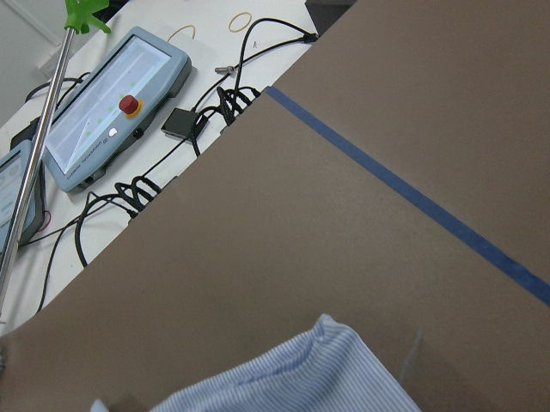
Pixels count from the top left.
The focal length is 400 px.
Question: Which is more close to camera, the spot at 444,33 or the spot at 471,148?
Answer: spot at 471,148

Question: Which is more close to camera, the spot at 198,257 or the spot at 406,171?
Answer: spot at 406,171

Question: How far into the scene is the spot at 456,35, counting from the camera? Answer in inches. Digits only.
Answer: 13.1

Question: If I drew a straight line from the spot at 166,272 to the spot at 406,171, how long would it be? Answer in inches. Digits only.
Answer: 8.7

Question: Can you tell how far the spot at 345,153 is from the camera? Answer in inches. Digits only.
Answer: 12.9

